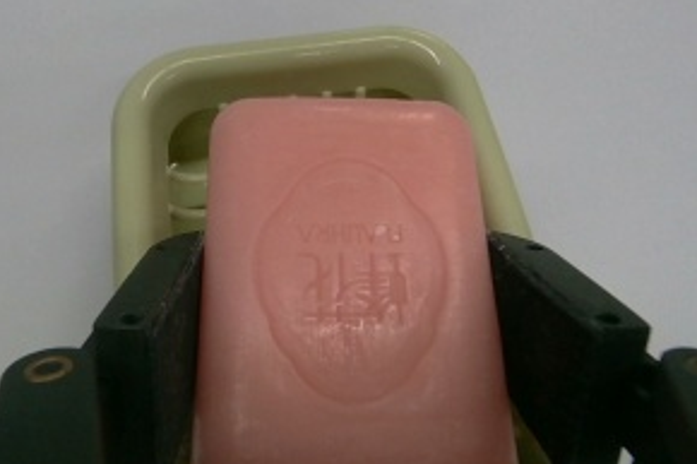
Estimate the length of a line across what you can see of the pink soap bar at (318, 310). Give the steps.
Real size ≈ 4.7 cm
Edges: (203, 310), (493, 310)
Size in pixels = 493 - 203 = 290 px
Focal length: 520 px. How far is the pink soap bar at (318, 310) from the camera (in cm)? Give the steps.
Depth = focal length * real size / size in pixels = 520 * 4.7 / 290 = 8.4 cm
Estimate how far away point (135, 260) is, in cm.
9.0
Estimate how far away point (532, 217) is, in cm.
14.2
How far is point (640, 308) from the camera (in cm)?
13.3
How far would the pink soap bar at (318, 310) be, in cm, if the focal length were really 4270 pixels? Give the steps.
Depth = focal length * real size / size in pixels = 4270 * 4.7 / 290 = 69.2 cm
